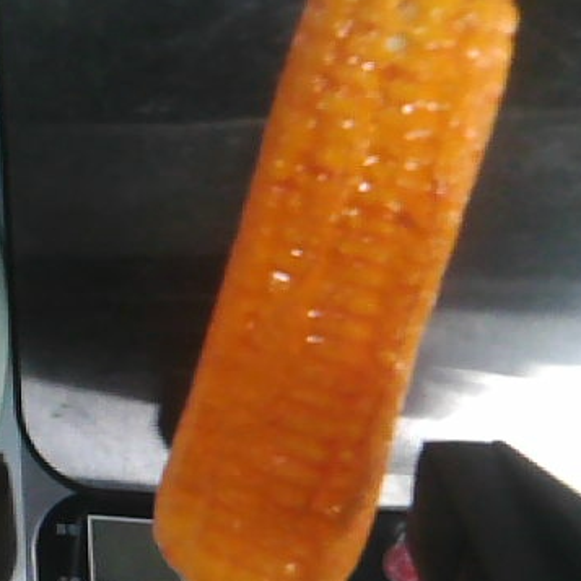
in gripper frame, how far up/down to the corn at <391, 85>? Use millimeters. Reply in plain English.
The TCP, moving up or down in the gripper's own frame to center on the corn at <391, 85>, needs to go 56 millimeters up.

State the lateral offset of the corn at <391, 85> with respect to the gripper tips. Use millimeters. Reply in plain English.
With respect to the gripper tips, the lateral displacement of the corn at <391, 85> is 28 millimeters right.

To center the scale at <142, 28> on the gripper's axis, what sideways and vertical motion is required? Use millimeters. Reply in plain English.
The sideways and vertical offset from the gripper's axis to the scale at <142, 28> is 14 millimeters left and 63 millimeters up.

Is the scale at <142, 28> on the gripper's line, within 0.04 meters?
No.

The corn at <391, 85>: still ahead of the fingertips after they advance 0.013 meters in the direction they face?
Yes.

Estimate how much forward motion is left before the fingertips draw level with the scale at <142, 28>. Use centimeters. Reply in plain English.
The along-axis distance from the fingertips to the scale at <142, 28> works out to 7.7 centimeters.

